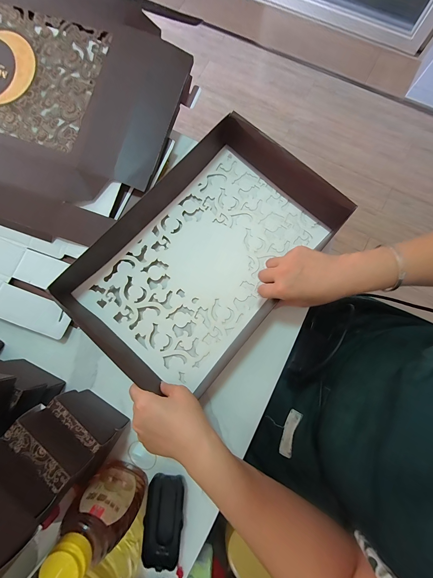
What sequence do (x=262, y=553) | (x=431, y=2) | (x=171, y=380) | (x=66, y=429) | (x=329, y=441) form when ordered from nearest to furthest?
(x=262, y=553)
(x=66, y=429)
(x=329, y=441)
(x=171, y=380)
(x=431, y=2)

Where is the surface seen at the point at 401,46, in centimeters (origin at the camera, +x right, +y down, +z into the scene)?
(97.4, -127.5, 130.0)

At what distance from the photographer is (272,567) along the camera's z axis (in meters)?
0.251

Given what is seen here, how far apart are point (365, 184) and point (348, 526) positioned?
4.457 ft

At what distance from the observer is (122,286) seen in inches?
16.27

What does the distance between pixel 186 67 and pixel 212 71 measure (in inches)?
48.40

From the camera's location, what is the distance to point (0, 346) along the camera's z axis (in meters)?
0.405

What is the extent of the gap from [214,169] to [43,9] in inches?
15.53

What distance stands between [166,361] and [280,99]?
4.942ft

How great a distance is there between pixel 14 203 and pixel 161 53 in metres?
0.355

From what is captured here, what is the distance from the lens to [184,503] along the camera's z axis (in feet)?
1.171

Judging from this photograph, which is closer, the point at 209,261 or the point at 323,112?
the point at 209,261

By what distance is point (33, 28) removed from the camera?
42.9cm

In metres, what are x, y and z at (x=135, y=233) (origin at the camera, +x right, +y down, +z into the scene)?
(-0.139, -0.095, 0.425)

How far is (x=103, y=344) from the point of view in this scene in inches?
13.71

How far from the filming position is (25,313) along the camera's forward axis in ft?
1.336

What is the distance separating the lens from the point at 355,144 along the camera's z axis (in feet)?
4.131

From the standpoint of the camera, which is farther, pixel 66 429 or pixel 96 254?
pixel 96 254

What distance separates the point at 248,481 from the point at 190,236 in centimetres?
35.4

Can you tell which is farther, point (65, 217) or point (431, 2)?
point (431, 2)

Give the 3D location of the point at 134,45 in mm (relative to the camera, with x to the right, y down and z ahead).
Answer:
(-138, -411, 418)

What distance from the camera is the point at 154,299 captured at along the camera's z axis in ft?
1.361

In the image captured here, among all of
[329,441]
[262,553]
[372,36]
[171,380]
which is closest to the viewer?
[262,553]
